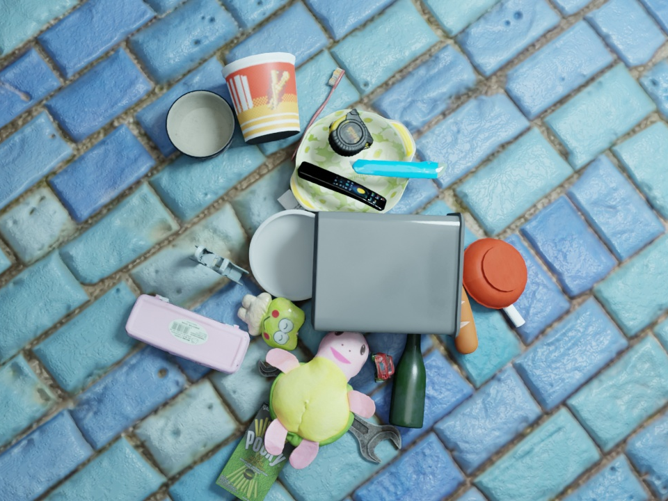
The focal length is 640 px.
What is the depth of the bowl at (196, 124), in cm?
107.7
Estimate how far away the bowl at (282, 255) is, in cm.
106.2
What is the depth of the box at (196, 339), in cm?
105.5
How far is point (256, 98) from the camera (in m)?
0.998
